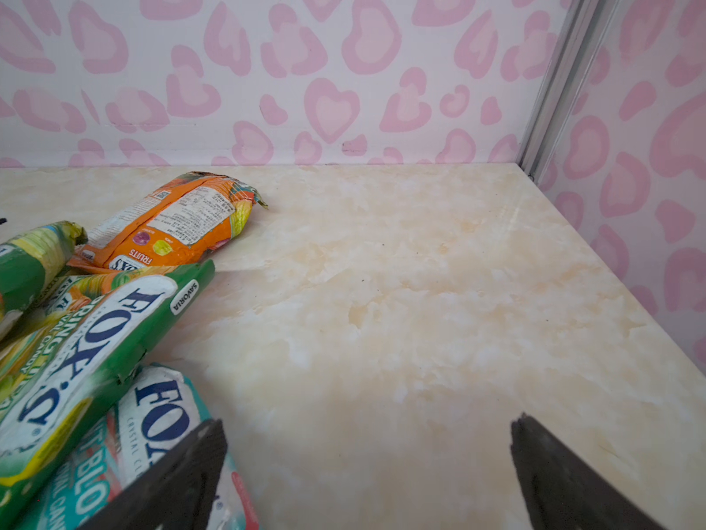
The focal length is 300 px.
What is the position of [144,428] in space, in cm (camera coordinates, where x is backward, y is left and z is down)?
(-14.1, 9.6, 7.0)

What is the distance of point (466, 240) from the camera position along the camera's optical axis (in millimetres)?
300

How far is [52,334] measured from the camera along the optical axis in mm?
171

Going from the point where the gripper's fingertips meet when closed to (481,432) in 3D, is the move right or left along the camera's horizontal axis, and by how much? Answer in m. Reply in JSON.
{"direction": "right", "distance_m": 0.073}

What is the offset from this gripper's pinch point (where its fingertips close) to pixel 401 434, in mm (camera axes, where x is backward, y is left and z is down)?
(-80, -25, 43)

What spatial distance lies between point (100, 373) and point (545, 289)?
309mm

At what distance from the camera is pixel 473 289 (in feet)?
0.831

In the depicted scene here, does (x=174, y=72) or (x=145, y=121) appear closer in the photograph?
(x=174, y=72)

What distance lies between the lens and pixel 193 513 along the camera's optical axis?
83 mm

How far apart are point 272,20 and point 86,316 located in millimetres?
339

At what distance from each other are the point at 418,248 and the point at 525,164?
0.283m

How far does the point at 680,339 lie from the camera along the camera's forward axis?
0.263 metres

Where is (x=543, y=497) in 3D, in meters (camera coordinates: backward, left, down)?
(-0.078, -0.052, 0.059)

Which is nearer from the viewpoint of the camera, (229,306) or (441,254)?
(229,306)

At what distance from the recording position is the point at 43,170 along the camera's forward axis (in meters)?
0.396

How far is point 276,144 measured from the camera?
1.413 feet

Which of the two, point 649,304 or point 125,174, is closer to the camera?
point 649,304

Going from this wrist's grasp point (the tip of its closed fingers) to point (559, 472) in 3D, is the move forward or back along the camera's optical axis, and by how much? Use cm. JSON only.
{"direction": "back", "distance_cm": 2.5}

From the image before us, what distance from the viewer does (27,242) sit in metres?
0.204

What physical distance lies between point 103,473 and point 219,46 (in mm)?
399

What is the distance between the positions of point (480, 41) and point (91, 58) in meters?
0.465

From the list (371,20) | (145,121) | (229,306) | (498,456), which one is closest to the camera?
(498,456)

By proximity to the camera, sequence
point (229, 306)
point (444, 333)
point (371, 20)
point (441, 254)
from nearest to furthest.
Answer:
point (444, 333)
point (229, 306)
point (441, 254)
point (371, 20)

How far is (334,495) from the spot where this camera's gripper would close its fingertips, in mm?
86

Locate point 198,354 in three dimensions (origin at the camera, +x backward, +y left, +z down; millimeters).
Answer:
(-213, 108, 59)

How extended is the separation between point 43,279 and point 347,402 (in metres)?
0.212

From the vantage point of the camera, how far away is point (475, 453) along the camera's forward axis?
166mm
